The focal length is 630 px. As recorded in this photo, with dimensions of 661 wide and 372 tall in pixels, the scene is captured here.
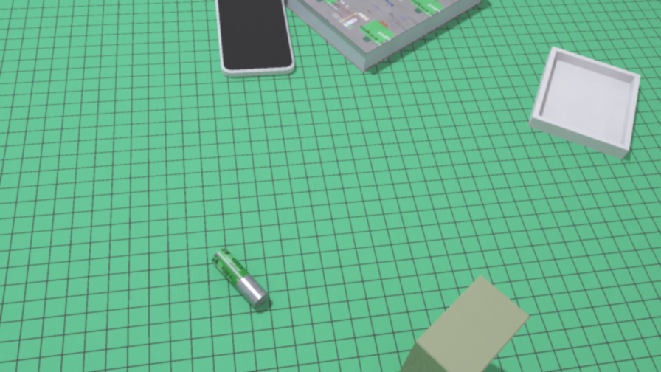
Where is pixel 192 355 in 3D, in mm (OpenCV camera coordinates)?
(-95, 117, 432)

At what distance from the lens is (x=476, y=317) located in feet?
1.173

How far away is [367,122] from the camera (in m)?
0.565

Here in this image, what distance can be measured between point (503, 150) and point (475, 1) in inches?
7.68

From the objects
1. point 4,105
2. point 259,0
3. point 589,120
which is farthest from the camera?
point 259,0

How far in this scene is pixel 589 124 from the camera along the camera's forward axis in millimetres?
583

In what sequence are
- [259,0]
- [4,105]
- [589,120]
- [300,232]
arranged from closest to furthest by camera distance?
[300,232] → [4,105] → [589,120] → [259,0]

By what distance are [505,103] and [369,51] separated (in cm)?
13.9

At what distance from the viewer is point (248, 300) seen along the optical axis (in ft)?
1.473

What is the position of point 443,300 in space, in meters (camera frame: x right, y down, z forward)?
(0.085, 0.086, 0.472)

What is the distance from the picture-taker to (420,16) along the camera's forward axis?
24.25 inches

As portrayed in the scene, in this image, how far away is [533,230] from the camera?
51.4 centimetres

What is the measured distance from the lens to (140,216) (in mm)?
490

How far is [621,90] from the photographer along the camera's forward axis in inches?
24.12

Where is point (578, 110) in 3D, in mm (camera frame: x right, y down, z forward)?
(235, -72, 592)

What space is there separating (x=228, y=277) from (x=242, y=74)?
210 millimetres

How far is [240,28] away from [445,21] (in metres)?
0.212

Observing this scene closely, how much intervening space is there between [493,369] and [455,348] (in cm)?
11.6

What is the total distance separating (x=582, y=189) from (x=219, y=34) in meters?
0.363

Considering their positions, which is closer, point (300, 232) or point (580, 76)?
point (300, 232)

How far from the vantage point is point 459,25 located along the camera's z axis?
2.139 ft

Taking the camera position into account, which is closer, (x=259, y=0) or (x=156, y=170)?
(x=156, y=170)
